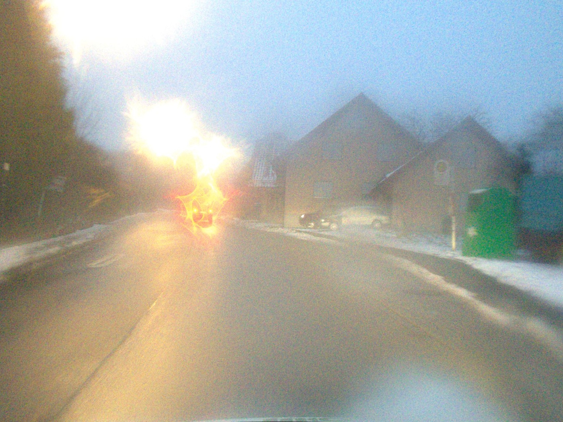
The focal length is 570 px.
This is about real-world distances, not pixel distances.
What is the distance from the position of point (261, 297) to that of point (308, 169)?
32.1m

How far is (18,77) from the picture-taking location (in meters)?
17.6

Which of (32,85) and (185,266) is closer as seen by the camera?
(185,266)

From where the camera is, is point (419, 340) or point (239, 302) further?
point (239, 302)

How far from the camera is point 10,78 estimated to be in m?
17.5

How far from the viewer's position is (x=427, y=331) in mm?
7464

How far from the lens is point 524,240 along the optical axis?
1865 cm

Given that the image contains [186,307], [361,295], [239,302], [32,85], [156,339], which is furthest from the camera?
[32,85]

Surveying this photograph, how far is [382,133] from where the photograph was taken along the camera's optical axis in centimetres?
4156

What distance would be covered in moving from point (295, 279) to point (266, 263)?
328 cm

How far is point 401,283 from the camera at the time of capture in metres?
12.5

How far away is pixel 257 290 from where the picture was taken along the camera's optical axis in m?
10.9

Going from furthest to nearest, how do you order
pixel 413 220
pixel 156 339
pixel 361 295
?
1. pixel 413 220
2. pixel 361 295
3. pixel 156 339

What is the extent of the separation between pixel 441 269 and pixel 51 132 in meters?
14.0

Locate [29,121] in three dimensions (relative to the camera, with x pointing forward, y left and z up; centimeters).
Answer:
(1818, 811, 274)

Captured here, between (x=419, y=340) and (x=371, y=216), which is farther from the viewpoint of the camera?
(x=371, y=216)

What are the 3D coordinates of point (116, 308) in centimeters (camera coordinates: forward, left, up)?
(861, 250, -141)

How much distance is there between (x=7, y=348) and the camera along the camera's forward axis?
6.16 m

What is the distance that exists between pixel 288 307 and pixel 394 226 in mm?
26907

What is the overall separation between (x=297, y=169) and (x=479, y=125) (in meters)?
13.3

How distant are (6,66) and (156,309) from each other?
41.1ft

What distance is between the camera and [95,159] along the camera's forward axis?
32761mm

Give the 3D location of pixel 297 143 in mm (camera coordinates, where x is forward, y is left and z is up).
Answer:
(40965, -1159, 4652)
